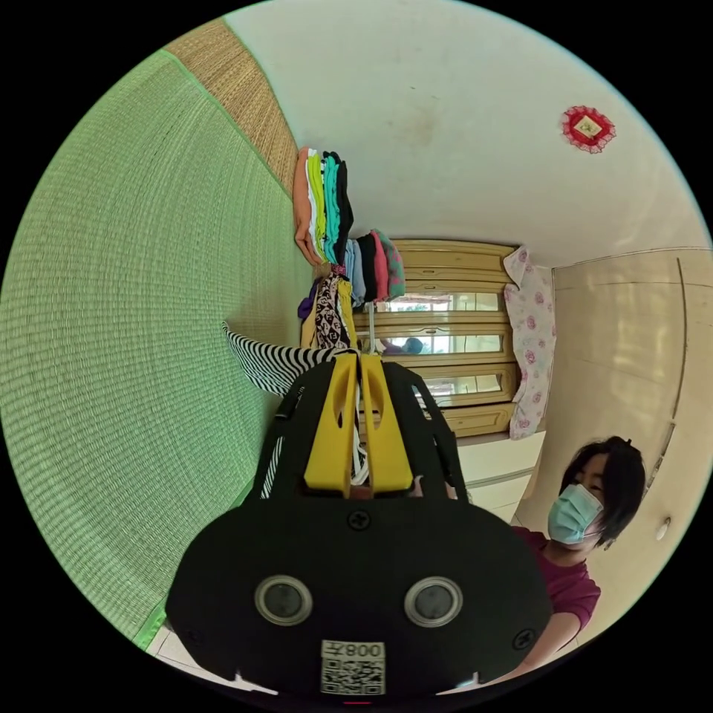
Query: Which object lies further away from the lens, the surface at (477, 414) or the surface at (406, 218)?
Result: surface at (477, 414)
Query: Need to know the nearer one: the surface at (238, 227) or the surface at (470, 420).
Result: surface at (238, 227)
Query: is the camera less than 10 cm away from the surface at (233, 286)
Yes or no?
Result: No.
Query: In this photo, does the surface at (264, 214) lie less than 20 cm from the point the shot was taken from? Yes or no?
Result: No.
